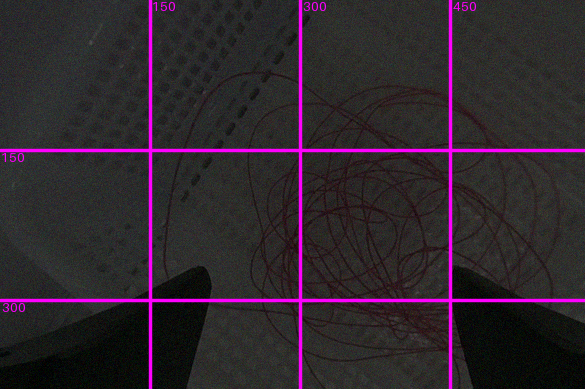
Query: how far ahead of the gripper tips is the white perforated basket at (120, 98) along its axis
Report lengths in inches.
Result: 5.4 inches
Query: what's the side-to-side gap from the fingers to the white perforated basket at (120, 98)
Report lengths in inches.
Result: left by 5.0 inches
